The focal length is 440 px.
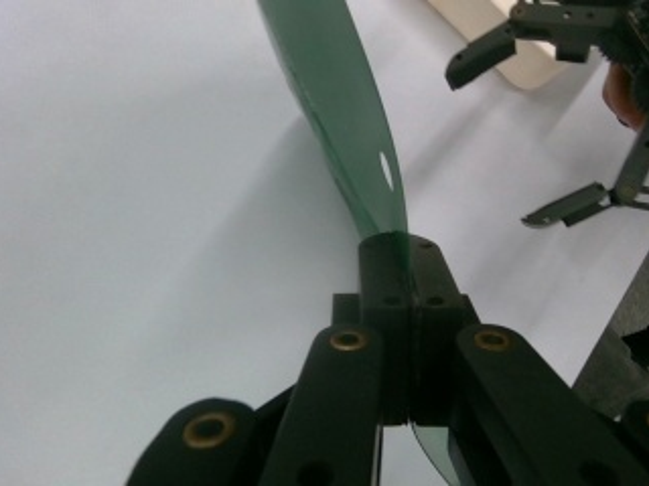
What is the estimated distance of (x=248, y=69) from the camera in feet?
0.983

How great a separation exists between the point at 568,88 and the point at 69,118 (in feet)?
1.270

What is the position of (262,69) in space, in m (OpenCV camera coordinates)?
(-0.042, -0.119, 0.302)

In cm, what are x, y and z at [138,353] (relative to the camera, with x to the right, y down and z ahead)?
(-9.8, 5.9, 23.9)

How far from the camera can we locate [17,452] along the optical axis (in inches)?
8.47

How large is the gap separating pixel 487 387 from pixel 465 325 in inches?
0.82

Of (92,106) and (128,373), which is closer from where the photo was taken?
(128,373)

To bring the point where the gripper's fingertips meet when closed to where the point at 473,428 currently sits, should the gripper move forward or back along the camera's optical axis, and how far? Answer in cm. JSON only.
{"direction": "back", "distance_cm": 4.3}

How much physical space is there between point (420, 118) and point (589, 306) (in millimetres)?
192

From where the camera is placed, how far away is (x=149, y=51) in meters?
0.285

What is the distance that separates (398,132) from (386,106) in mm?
22

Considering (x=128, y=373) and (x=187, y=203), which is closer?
(x=128, y=373)

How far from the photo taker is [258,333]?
0.257 m

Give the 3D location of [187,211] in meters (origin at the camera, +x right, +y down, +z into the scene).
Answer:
(-0.080, -0.019, 0.264)

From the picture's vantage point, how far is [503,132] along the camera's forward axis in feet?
1.126

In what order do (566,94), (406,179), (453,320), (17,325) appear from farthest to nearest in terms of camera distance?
1. (566,94)
2. (406,179)
3. (17,325)
4. (453,320)

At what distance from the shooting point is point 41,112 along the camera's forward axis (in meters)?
0.258

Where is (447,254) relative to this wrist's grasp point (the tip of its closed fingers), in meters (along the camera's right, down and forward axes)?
(0.068, 0.001, 0.190)

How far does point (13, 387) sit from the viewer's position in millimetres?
222

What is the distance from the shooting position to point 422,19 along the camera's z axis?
35.2 cm

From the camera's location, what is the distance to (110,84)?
0.273m

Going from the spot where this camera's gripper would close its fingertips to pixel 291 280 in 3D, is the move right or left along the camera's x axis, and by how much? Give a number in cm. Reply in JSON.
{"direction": "left", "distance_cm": 3.7}

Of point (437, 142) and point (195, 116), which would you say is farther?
point (437, 142)

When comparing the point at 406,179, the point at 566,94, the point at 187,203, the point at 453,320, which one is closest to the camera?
the point at 453,320

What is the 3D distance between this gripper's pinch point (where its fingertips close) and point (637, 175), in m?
0.156

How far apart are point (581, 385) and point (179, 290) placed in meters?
0.394

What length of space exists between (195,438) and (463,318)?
0.161 feet
